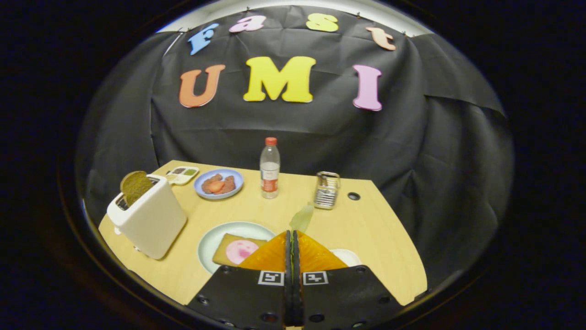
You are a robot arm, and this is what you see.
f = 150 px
**Which of pixel (x=290, y=141) and pixel (x=278, y=269) is at the front, depth-wise?
A. pixel (x=278, y=269)
B. pixel (x=290, y=141)**
A.

**Which of pixel (x=267, y=246) and pixel (x=199, y=144) is at the front, depth-wise?
A. pixel (x=267, y=246)
B. pixel (x=199, y=144)**
A.

**Which of pixel (x=385, y=212) and pixel (x=391, y=179) is at the front, depth-wise?
A. pixel (x=391, y=179)
B. pixel (x=385, y=212)**
B.

**please estimate depth for pixel (x=411, y=208)
A. 106.3 cm
B. 67.5 cm
C. 42.8 cm**
B.

**Compute the norm of the vector from pixel (x=278, y=269) to pixel (x=290, y=141).
A. 26.9 cm
B. 119.7 cm
C. 44.2 cm
D. 72.7 cm**
D.

